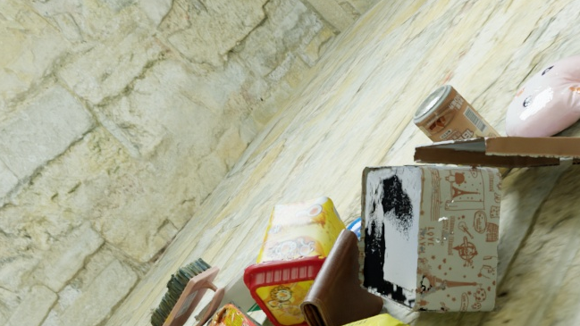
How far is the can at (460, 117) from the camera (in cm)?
92.3
